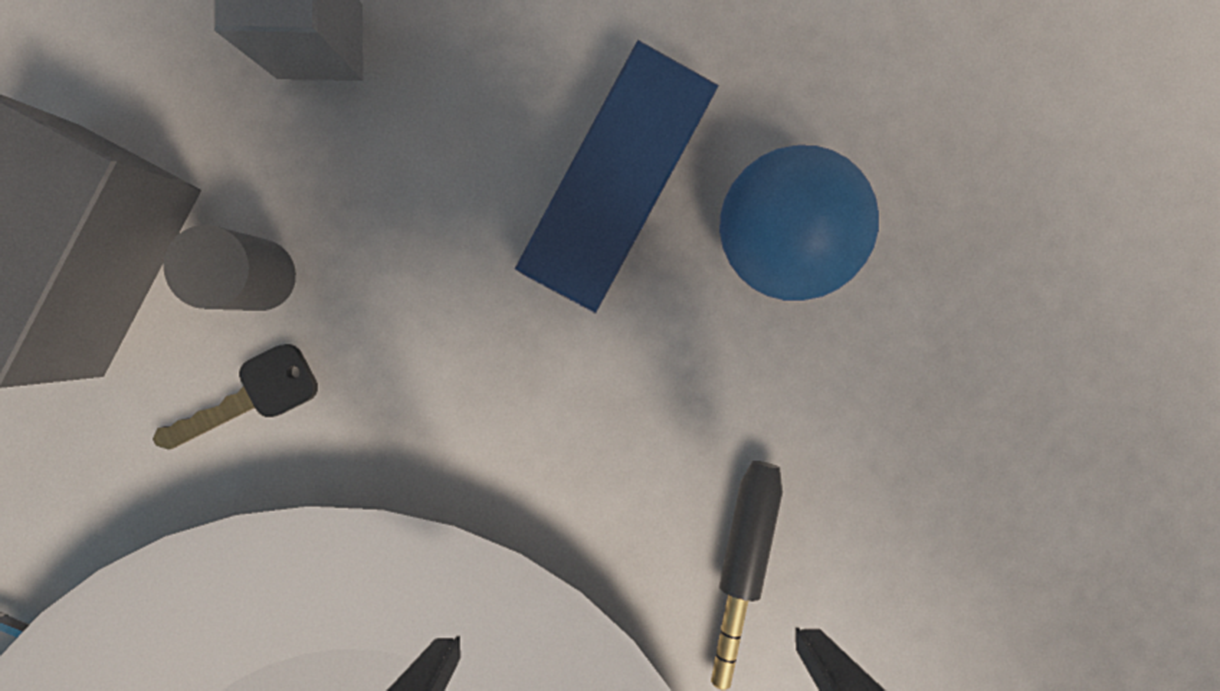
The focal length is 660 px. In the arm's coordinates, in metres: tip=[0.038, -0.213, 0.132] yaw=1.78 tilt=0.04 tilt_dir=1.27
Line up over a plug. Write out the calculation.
Plug: at (745, 559)
Going straight down, the gripper lands at: (618, 555)
Offset right in the image ≈ 0.038 m
Offset up in the image ≈ 0.002 m
Image right, in the arm's axes = (cos(yaw), sin(yaw)) = (cos(1.78), sin(1.78)) = (-0.208, 0.978)
Image up, in the arm's axes = (-sin(yaw), cos(yaw)) = (-0.978, -0.208)
Move = offset right * image right + offset up * image up = 0.038 * (-0.208, 0.978) + 0.002 * (-0.978, -0.208) = (-0.010, 0.037) m
Target = tip + move = (0.038, -0.213) + (-0.010, 0.037) = (0.028, -0.176) m
Distance to move = sqrt((-0.010)^2 + 0.037^2) = 0.038 m
Lined up to begin with (within 0.02 m)? 0.038 >= 0.02, so no
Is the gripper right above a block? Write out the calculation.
Block: at (616, 177)
Going straight down, the gripper lands at: (618, 555)
Offset right in the image ≈ 0.003 m
Offset up in the image ≈ 0.113 m
Image right, in the arm's axes = (cos(yaw), sin(yaw)) = (cos(1.78), sin(1.78)) = (-0.208, 0.978)
Image up, in the arm's axes = (-sin(yaw), cos(yaw)) = (-0.978, -0.208)
Move = offset right * image right + offset up * image up = 0.003 * (-0.208, 0.978) + 0.113 * (-0.978, -0.208) = (-0.111, -0.021) m
Target = tip + move = (0.038, -0.213) + (-0.111, -0.021) = (-0.073, -0.234) m
Distance to move = sqrt((-0.111)^2 + (-0.021)^2) = 0.113 m
Lined up (within 0.02 m)? 0.113 >= 0.02, so no
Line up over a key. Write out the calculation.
Key: at (256, 392)
Going straight down, the gripper lands at: (618, 555)
Offset right in the image ≈ -0.108 m
Offset up in the image ≈ 0.056 m
Image right, in the arm's axes = (cos(yaw), sin(yaw)) = (cos(1.78), sin(1.78)) = (-0.208, 0.978)
Image up, in the arm's axes = (-sin(yaw), cos(yaw)) = (-0.978, -0.208)
Move = offset right * image right + offset up * image up = -0.108 * (-0.208, 0.978) + 0.056 * (-0.978, -0.208) = (-0.032, -0.117) m
Target = tip + move = (0.038, -0.213) + (-0.032, -0.117) = (0.006, -0.330) m
Distance to move = sqrt((-0.032)^2 + (-0.117)^2) = 0.121 m
Lined up to begin with (within 0.02 m)? 0.121 >= 0.02, so no
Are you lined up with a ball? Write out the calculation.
Ball: at (799, 222)
Going straight down, the gripper lands at: (618, 555)
Offset right in the image ≈ 0.047 m
Offset up in the image ≈ 0.096 m
Image right, in the arm's axes = (cos(yaw), sin(yaw)) = (cos(1.78), sin(1.78)) = (-0.208, 0.978)
Image up, in the arm's axes = (-sin(yaw), cos(yaw)) = (-0.978, -0.208)
Move = offset right * image right + offset up * image up = 0.047 * (-0.208, 0.978) + 0.096 * (-0.978, -0.208) = (-0.104, 0.026) m
Target = tip + move = (0.038, -0.213) + (-0.104, 0.026) = (-0.066, -0.187) m
Distance to move = sqrt((-0.104)^2 + 0.026^2) = 0.107 m
Lined up (within 0.02 m)? 0.107 >= 0.02, so no
